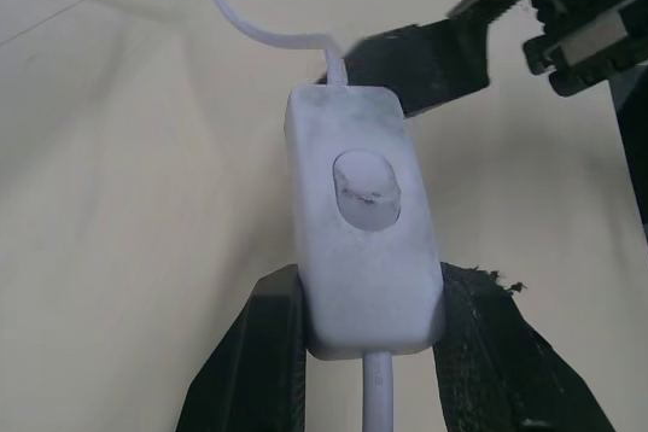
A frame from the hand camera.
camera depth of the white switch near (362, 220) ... 3 in
